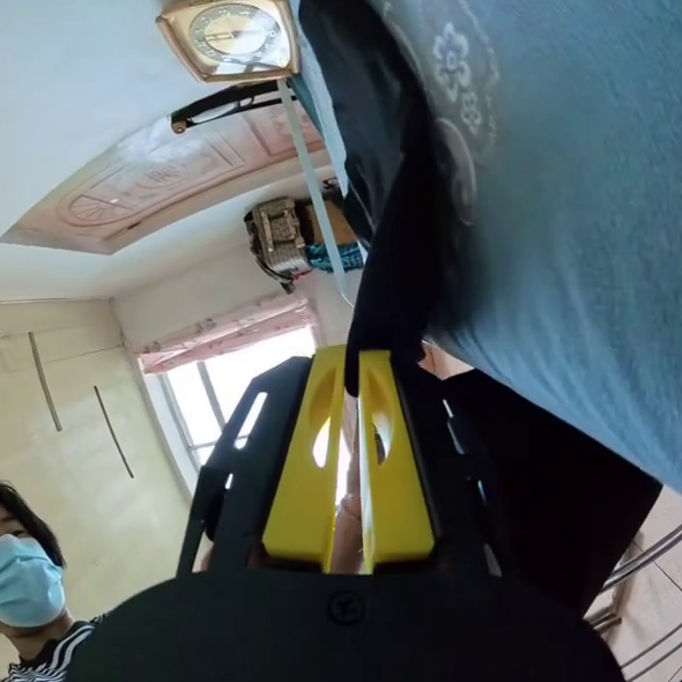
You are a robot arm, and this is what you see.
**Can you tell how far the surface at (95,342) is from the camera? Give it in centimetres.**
Approx. 334 cm

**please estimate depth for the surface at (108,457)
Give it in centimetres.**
Approx. 308 cm

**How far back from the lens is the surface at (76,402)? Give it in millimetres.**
Approx. 2853 mm

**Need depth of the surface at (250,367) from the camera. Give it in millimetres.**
Approx. 4077 mm

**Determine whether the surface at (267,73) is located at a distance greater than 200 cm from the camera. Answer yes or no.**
No

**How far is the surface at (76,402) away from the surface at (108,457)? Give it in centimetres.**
Approx. 74 cm

